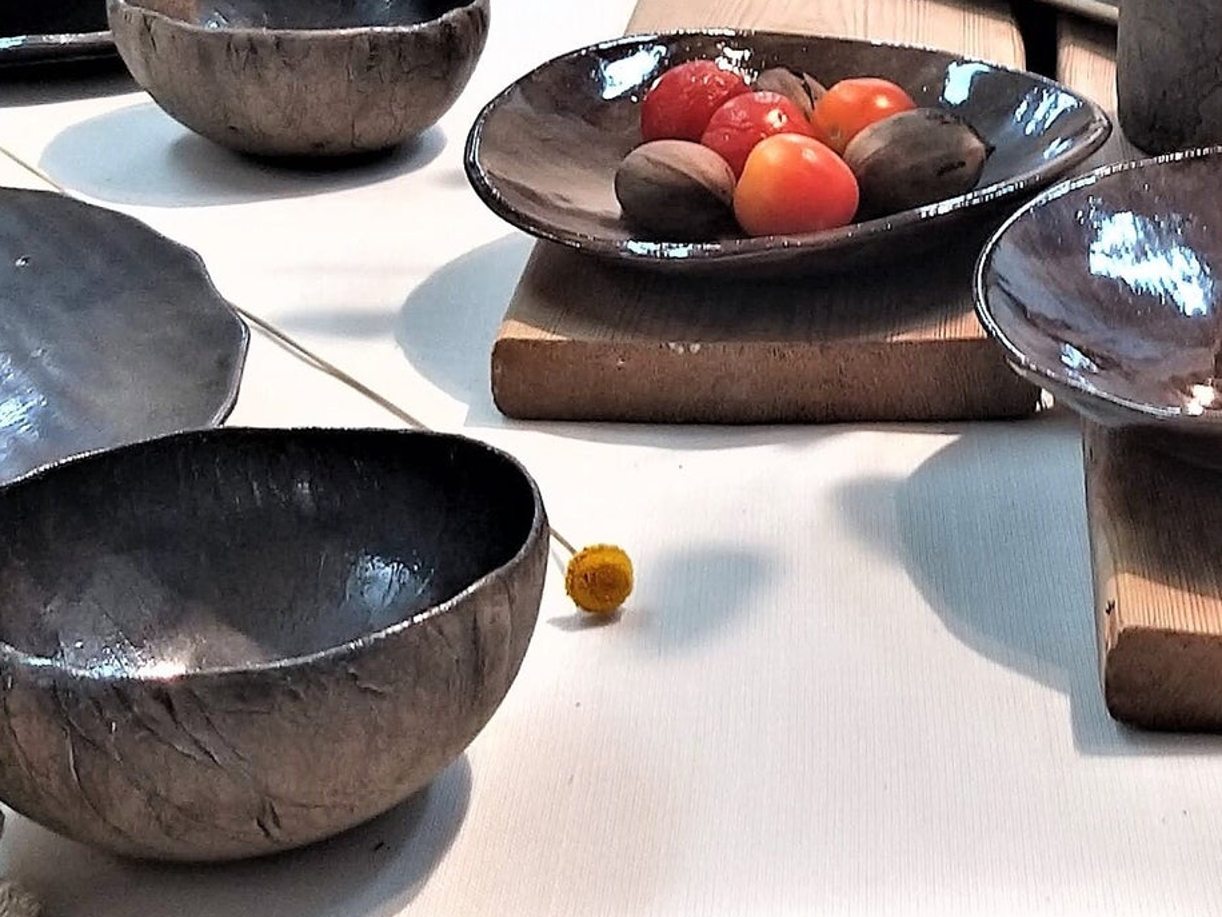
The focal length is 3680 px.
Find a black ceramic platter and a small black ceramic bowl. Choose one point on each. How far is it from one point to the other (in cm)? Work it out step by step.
Black ceramic platter: at (599, 127), depth ≈ 116.9 cm
Small black ceramic bowl: at (304, 39), depth ≈ 117.0 cm
Difference in the image plane ≈ 9.8 cm
Depth difference = 117.0 - 116.9 = 0.1 cm
Distance = √(difference in the image plane² + depth difference²) = √(9.8² + 0.1²) = 9.8 cm
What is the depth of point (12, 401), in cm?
100.9
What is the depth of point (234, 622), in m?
0.916
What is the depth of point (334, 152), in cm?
120.9
